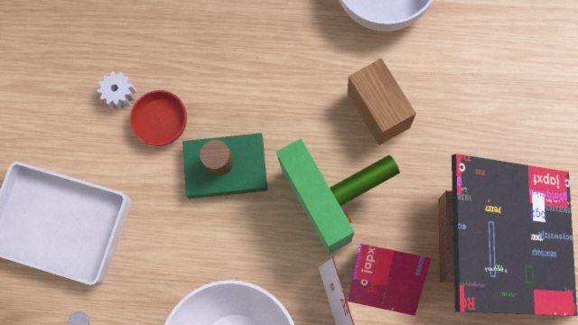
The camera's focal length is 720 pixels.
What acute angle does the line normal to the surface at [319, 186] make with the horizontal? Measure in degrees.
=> about 90°
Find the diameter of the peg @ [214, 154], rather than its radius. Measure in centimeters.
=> about 2.9 cm
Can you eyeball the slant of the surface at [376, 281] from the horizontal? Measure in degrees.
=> about 44°
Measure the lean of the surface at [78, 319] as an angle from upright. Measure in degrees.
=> about 90°
